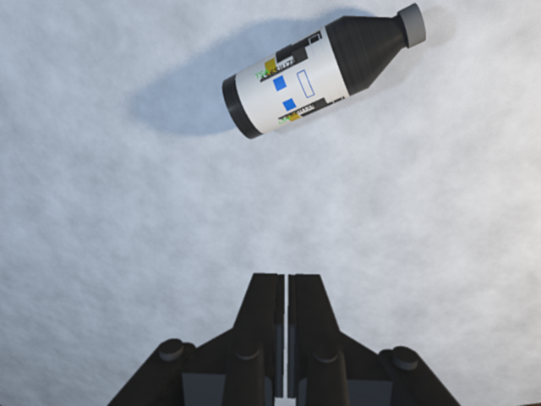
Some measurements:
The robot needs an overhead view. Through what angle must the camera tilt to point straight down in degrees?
30 deg
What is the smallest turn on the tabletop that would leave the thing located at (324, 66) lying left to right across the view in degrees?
26 deg
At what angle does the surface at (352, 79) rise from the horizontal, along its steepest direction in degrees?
30 deg
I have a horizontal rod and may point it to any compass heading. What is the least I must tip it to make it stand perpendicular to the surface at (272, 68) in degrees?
50 deg
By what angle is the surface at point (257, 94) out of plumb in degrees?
77 deg
